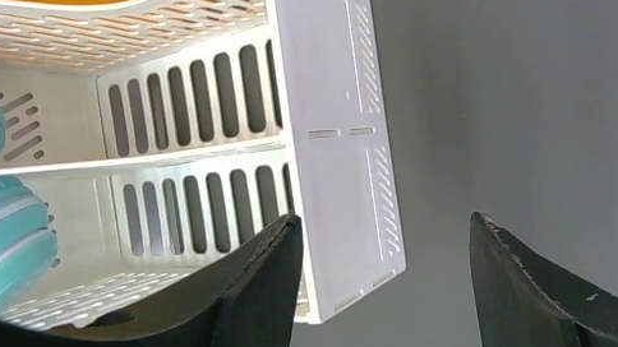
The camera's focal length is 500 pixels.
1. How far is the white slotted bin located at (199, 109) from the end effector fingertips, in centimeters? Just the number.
25.1
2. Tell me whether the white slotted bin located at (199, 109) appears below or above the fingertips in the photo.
above
